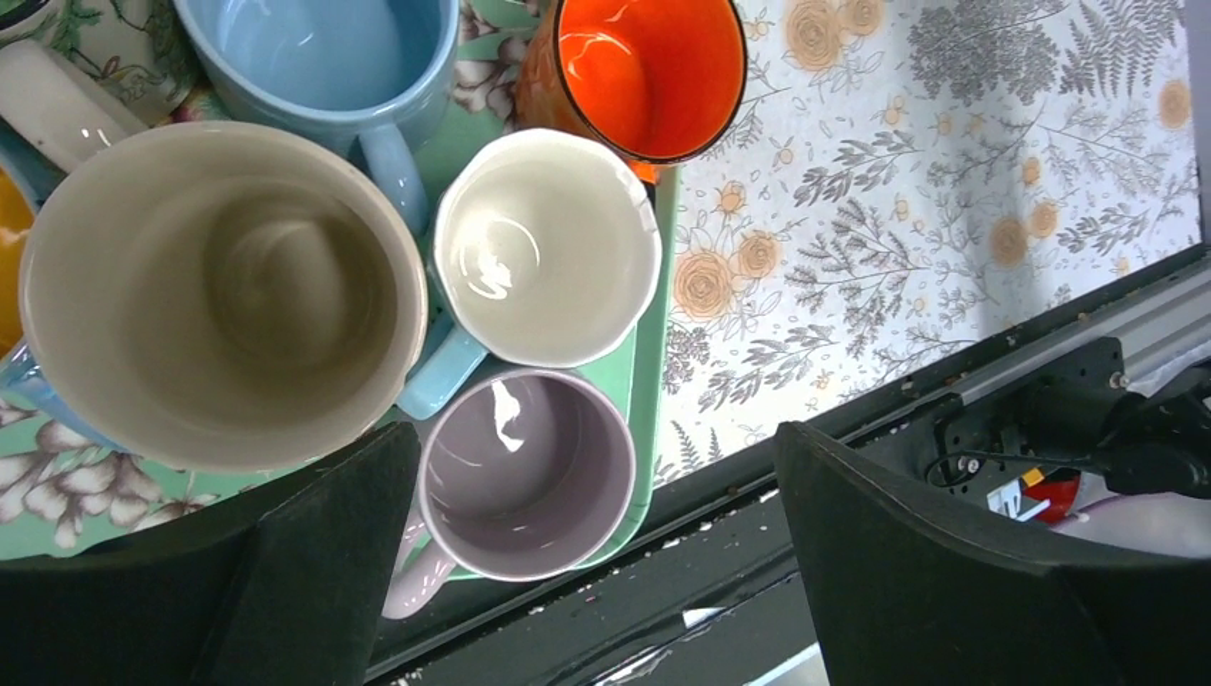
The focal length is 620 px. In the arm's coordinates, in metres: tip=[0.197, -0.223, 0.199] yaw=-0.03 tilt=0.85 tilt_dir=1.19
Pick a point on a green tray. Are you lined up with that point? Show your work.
Green tray: at (86, 493)
Spot straight below the gripper: (512, 377)
Gap right in the picture ≈ -0.170 m
Gap up in the picture ≈ -0.056 m
Picture right, in the arm's axes = (cos(yaw), sin(yaw)) = (cos(-0.03), sin(-0.03)) = (1.000, -0.030)
Picture up, in the arm's axes = (-sin(yaw), cos(yaw)) = (0.030, 1.000)
Move = gap right × picture right + gap up × picture up = -0.170 × (1.000, -0.030) + (-0.056) × (0.030, 1.000) = (-0.172, -0.051) m
Target = tip + move = (0.197, -0.223) + (-0.172, -0.051) = (0.025, -0.274) m
Distance to move = √((-0.172)² + (-0.051)²) = 0.179 m
Lined up (within 0.02 m)? 0.179 ≥ 0.02, so no
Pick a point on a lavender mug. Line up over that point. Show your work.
Lavender mug: at (527, 449)
Spot straight below the gripper: (512, 377)
Gap right in the picture ≈ 0.026 m
Gap up in the picture ≈ -0.050 m
Picture right, in the arm's axes = (cos(yaw), sin(yaw)) = (cos(-0.03), sin(-0.03)) = (1.000, -0.030)
Picture up, in the arm's axes = (-sin(yaw), cos(yaw)) = (0.030, 1.000)
Move = gap right × picture right + gap up × picture up = 0.026 × (1.000, -0.030) + (-0.050) × (0.030, 1.000) = (0.024, -0.051) m
Target = tip + move = (0.197, -0.223) + (0.024, -0.051) = (0.221, -0.274) m
Distance to move = √(0.024² + (-0.051)²) = 0.056 m
Already lined up (within 0.02 m)? 0.056 ≥ 0.02, so no
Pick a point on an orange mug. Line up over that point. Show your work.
Orange mug: at (637, 63)
Spot straight below the gripper: (512, 377)
Gap right in the picture ≈ 0.086 m
Gap up in the picture ≈ 0.155 m
Picture right, in the arm's axes = (cos(yaw), sin(yaw)) = (cos(-0.03), sin(-0.03)) = (1.000, -0.030)
Picture up, in the arm's axes = (-sin(yaw), cos(yaw)) = (0.030, 1.000)
Move = gap right × picture right + gap up × picture up = 0.086 × (1.000, -0.030) + 0.155 × (0.030, 1.000) = (0.091, 0.152) m
Target = tip + move = (0.197, -0.223) + (0.091, 0.152) = (0.288, -0.071) m
Distance to move = √(0.091² + 0.152²) = 0.177 m
Already lined up (within 0.02 m)? 0.177 ≥ 0.02, so no
